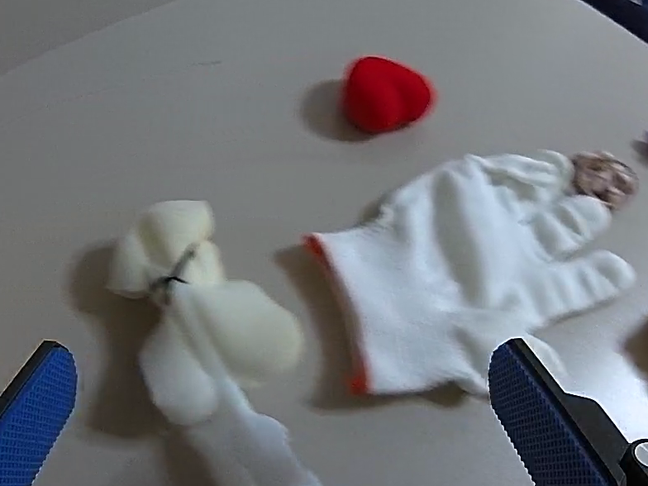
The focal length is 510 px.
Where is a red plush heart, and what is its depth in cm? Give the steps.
Location: (385, 93)
Endpoints: (342, 82), (425, 116)
Size in the image = sqrt((425 - 342)^2 + (116 - 82)^2) = 90 px
Real size: about 4.6 cm
Distance from the camera = focal length * real size / size in the image = 510 * 4.6 / 90 = 26.1 cm
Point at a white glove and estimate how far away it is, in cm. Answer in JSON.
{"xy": [464, 269], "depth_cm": 19.7}
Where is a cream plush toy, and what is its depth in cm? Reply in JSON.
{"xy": [213, 331], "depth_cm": 15.0}
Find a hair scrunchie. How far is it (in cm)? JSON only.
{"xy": [604, 178], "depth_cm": 23.9}
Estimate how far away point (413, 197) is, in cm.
21.4
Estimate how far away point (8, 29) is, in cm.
24.2
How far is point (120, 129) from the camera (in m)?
0.236
